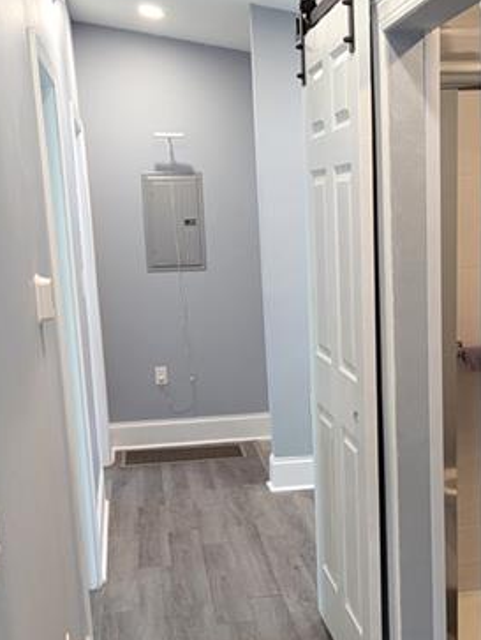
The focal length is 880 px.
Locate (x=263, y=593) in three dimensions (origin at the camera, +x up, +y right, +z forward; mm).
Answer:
(-1134, 94, 3569)

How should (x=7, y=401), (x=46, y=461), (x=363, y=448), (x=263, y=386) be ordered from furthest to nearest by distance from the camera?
(x=263, y=386) → (x=363, y=448) → (x=46, y=461) → (x=7, y=401)

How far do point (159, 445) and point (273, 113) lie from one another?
2.40 metres

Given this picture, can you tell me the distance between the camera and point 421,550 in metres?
2.37

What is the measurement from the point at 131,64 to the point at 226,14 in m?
1.07

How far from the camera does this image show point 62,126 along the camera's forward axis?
12.3 feet

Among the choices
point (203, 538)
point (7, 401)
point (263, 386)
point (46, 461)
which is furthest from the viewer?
point (263, 386)

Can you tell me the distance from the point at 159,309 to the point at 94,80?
1.48m

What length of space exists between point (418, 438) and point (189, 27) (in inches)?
145

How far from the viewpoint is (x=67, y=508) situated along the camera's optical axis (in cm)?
253

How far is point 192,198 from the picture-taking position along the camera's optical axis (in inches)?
232

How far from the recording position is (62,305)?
10.8ft

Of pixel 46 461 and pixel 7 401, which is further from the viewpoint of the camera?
pixel 46 461

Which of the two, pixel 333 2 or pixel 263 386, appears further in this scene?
pixel 263 386

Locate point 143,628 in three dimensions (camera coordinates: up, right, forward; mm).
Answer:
(-1188, -373, 3337)

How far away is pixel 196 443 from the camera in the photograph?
602 centimetres

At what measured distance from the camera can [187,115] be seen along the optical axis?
5.87 m

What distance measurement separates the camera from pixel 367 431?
7.94ft

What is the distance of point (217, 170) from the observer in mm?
5924

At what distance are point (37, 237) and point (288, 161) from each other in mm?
2726

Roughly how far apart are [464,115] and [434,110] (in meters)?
0.59

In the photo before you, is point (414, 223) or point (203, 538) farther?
point (203, 538)

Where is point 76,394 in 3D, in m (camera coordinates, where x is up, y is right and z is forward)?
(-0.31, -0.66, 3.63)
